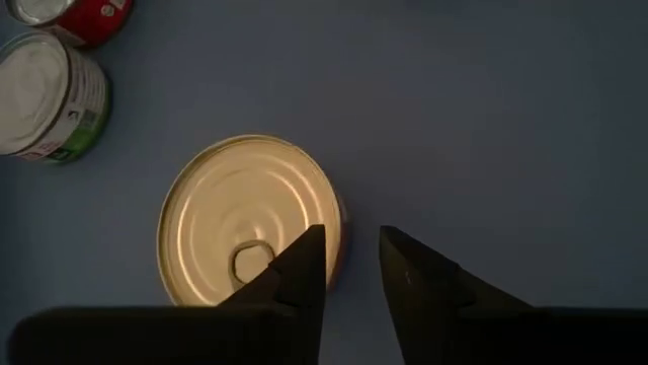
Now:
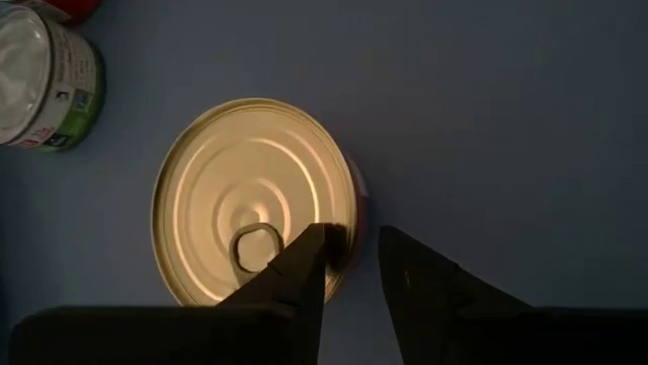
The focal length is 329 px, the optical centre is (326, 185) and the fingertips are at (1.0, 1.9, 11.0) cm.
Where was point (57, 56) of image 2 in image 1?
[73, 79]
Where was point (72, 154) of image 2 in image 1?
[73, 167]
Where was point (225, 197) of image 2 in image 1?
[229, 216]
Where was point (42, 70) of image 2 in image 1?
[56, 90]
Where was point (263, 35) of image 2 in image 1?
[265, 79]
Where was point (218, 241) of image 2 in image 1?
[221, 254]
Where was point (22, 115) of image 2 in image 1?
[31, 128]
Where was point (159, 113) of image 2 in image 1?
[162, 137]
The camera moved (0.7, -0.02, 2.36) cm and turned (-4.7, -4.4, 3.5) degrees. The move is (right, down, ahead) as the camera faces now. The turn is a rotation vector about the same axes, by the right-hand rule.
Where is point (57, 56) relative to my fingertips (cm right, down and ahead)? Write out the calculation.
In image 1: (73, 79)
Lens distortion: small
With the camera's turn undone = (73, 79) rotated by (4.7, 4.4, -3.5) degrees = (98, 70)
Shift in x = 98 - 57 = 41 px
Pixels from centre = 98 - 326 = -228 px
Depth = (focal length × move right - pixels from centre × move ahead) / shift = (329 × 0.7 - (-228) × 2.36) / 41 = (230.3 - (-538.08)) / 41 = 768.38 / 41 = 18.7 cm
Right of the camera ≈ -15.5 cm
Down from the camera ≈ -7.4 cm
From the fingertips = (right, down, depth) - fingertips = (-15.5, -7.4, 18.7) - (1.0, 1.9, 11.0) = (-16.5, -9.3, 7.7) cm
Between the fingers? no
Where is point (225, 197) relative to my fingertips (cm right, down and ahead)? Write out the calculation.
In image 1: (229, 216)
Lens distortion: small
With the camera's turn undone = (229, 216) rotated by (4.7, 4.4, -3.5) degrees = (258, 194)
Shift in x = 258 - 225 = 33 px
Pixels from centre = 258 - 326 = -68 px
Depth = (focal length × move right - pixels from centre × move ahead) / shift = (329 × 0.7 - (-68) × 2.36) / 33 = (230.3 - (-160.48)) / 33 = 390.78 / 33 = 11.8 cm
Right of the camera = (x - centre x) × depth / focal length = (225 - 326) × 11.8 / 329 = -3.6 cm
Down from the camera = (y - centre y) × depth / focal length = (197 - 185) × 11.8 / 329 = 0.4 cm
From the fingertips = (right, down, depth) - fingertips = (-3.6, 0.4, 11.8) - (1.0, 1.9, 11.0) = (-4.6, -1.5, 0.8) cm
Between the fingers? maybe
